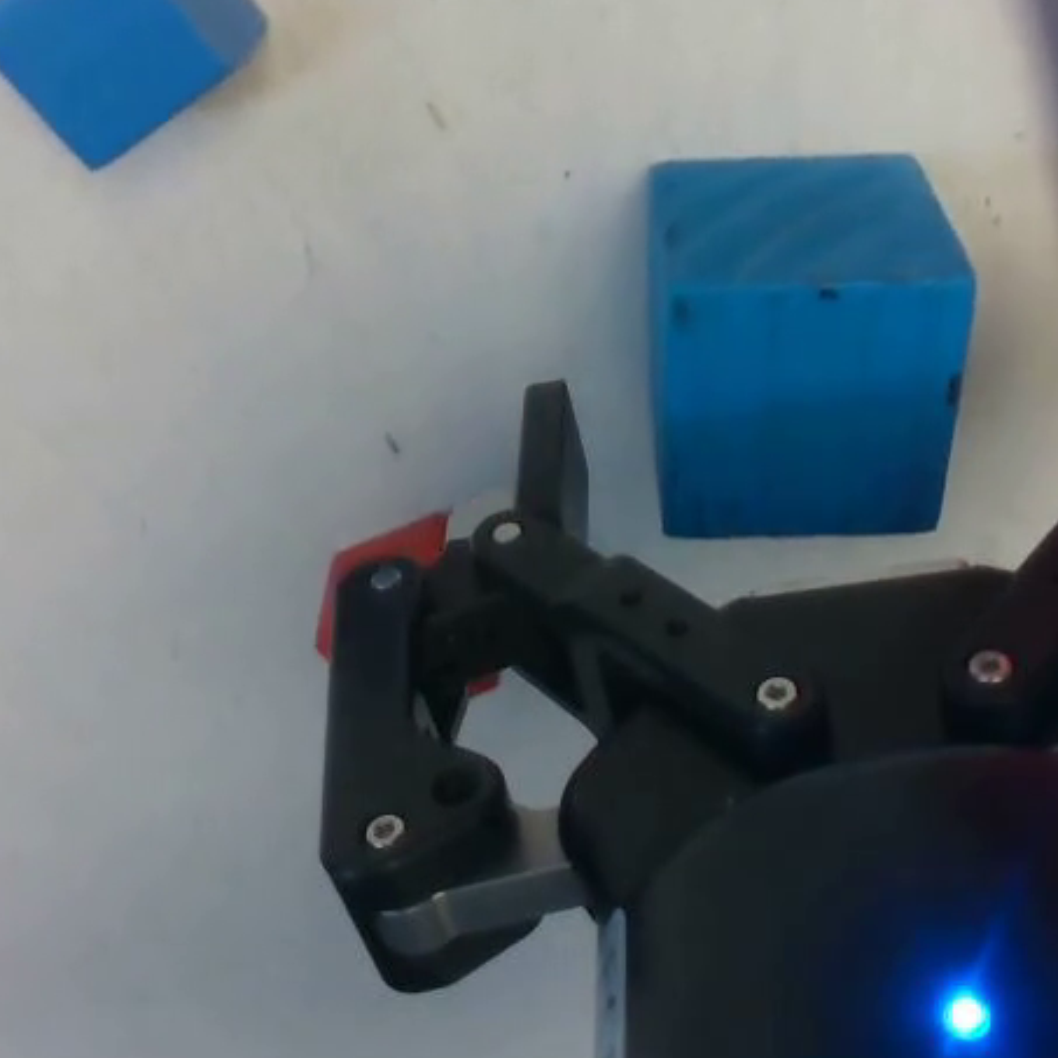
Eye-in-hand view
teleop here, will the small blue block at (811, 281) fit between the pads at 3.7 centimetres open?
No.
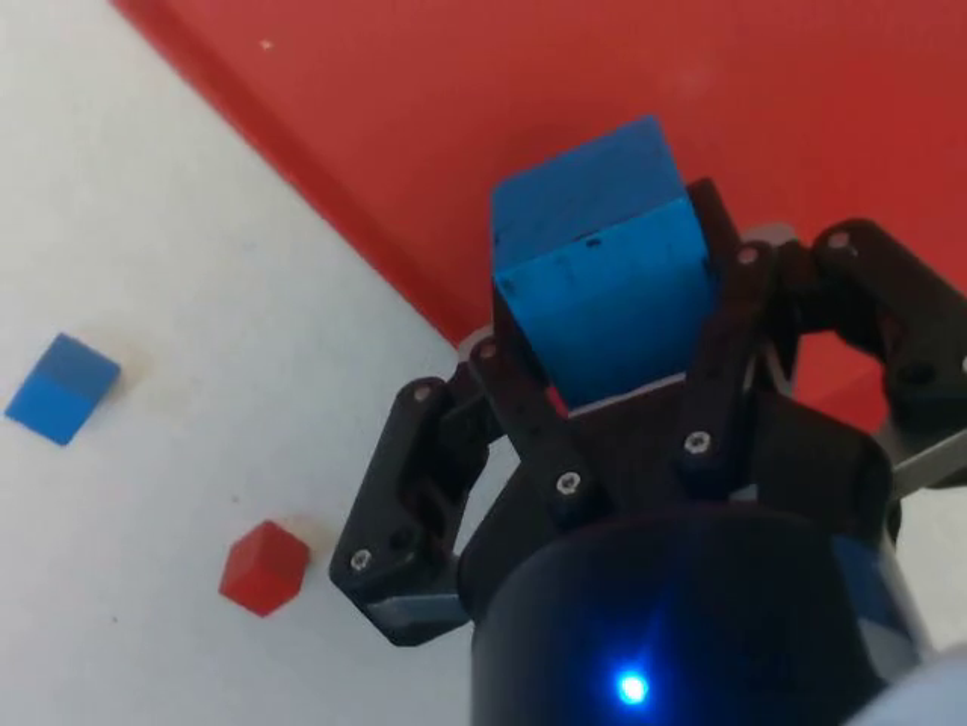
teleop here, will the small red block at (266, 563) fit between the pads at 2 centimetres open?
No.
